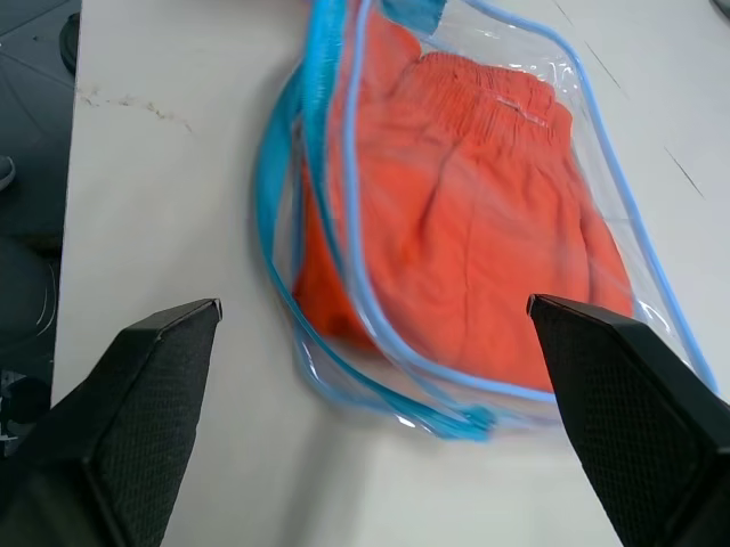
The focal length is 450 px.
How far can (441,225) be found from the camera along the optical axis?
181mm

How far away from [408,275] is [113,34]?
0.681 feet

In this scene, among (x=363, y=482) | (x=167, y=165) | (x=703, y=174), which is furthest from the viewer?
(x=703, y=174)

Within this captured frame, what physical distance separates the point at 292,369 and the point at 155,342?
9.8 cm

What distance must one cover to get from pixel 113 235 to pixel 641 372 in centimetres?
18.2

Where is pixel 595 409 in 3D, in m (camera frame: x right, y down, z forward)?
(0.041, 0.023, 0.076)

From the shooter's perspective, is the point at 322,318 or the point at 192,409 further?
the point at 322,318

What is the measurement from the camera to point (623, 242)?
241 millimetres

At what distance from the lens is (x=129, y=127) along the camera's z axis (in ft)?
0.680

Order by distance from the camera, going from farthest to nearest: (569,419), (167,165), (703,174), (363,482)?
(703,174), (167,165), (363,482), (569,419)

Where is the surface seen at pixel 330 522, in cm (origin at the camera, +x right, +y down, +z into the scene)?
(-0.9, 8.0, 14.5)

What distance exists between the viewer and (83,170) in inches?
7.44

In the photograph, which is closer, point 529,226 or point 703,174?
point 529,226

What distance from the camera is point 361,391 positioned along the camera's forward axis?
0.546 feet

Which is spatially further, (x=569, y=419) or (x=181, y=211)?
(x=181, y=211)

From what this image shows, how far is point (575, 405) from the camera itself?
83 mm

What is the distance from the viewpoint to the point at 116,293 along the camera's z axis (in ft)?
0.546

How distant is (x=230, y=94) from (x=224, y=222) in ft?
0.275

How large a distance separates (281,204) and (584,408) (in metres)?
0.142

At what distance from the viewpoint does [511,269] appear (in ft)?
0.620

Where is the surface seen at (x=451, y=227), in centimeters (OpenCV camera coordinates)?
(3.8, -1.9, 18.2)

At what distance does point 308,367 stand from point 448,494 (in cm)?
6.6

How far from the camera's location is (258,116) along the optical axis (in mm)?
228
